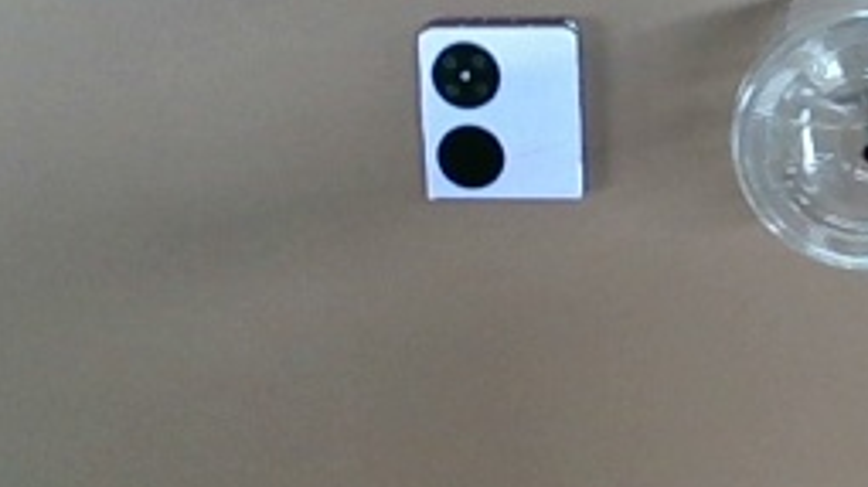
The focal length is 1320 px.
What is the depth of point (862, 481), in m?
0.663
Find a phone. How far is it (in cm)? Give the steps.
Pixel: (495, 76)
Endpoints: (502, 22), (502, 199)
Size in pixels = 199 − 22 = 177 px
True size ≈ 8.5 cm
Depth = focal length × true size ÷ size in pixels = 1320 × 8.5 ÷ 177 = 63.4 cm
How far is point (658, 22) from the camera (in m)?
0.610
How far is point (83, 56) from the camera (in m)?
0.636
